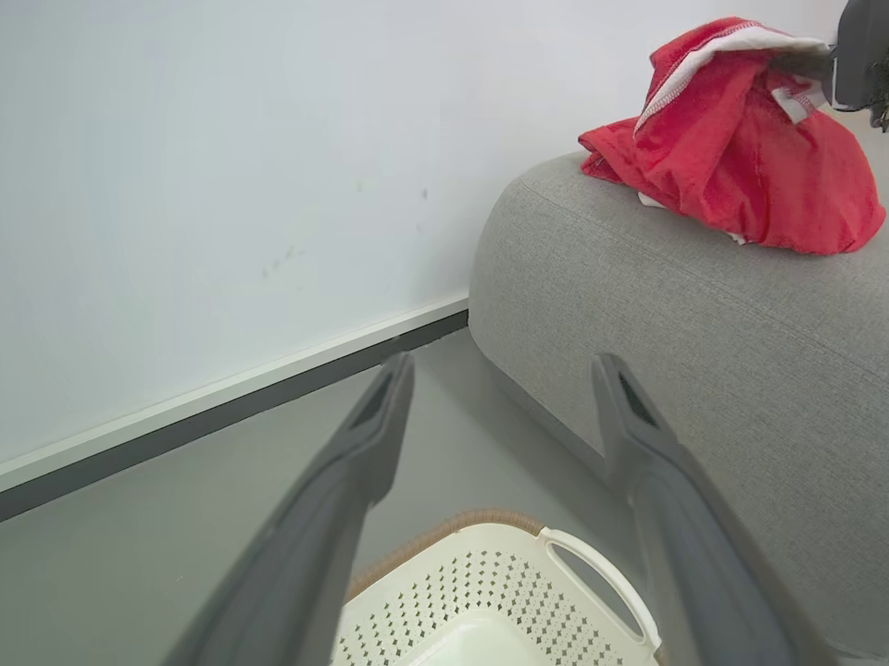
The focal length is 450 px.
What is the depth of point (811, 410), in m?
0.317
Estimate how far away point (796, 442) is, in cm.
32.4
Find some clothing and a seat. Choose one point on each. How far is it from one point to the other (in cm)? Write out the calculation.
Clothing: at (740, 175), depth ~ 34.9 cm
Seat: at (787, 369), depth ~ 32.6 cm
Gap across the image ~ 15.4 cm
Depth gap = 34.9 - 32.6 = 2.3 cm
Total distance = sqrt(gap across the image**2 + depth gap**2) = sqrt(15.4**2 + 2.3**2) = 15.6 cm
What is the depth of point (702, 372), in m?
0.363
